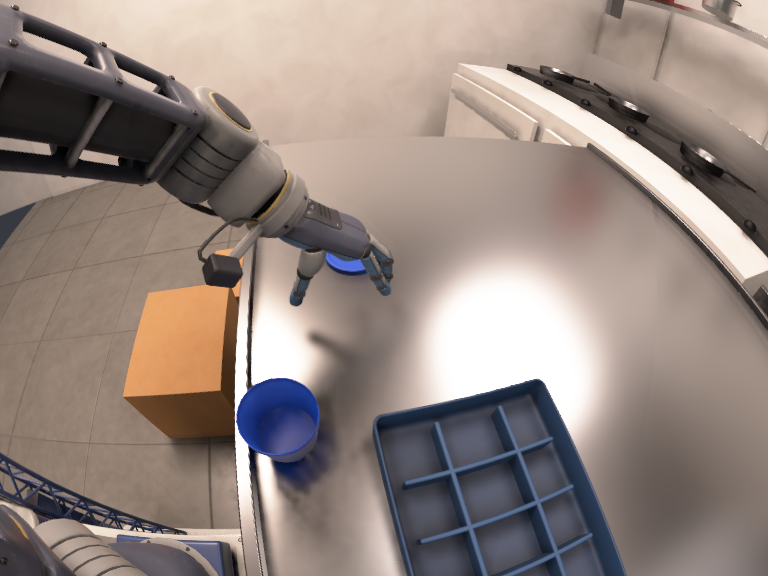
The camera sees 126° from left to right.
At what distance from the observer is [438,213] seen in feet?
1.91

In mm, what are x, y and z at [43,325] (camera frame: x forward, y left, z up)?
(1346, 2014, -222)

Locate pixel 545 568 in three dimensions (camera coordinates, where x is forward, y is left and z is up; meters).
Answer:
(0.216, -0.145, -0.251)

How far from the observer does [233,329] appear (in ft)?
3.82

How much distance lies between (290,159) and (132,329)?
1.36m

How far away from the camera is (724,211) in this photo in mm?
988

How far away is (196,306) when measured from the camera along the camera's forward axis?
3.620ft

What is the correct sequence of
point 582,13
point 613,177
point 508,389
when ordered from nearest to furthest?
1. point 508,389
2. point 613,177
3. point 582,13

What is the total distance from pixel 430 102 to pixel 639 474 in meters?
3.21

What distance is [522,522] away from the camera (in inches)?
9.85

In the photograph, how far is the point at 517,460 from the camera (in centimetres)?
27.6

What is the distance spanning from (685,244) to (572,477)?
2.271ft

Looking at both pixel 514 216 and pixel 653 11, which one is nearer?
pixel 514 216

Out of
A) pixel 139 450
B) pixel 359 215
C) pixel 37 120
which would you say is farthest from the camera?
pixel 139 450

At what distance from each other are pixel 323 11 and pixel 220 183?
9.119 ft

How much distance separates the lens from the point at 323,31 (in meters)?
2.20

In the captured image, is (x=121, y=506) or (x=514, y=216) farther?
(x=121, y=506)

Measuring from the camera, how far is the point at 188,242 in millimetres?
1889

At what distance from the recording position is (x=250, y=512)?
23.6cm

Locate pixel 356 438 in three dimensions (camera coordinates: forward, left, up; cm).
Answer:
(31.1, 2.6, -14.4)

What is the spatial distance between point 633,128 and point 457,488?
1.99 metres

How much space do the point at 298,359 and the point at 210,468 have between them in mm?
1024

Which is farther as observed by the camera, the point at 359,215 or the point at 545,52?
the point at 545,52
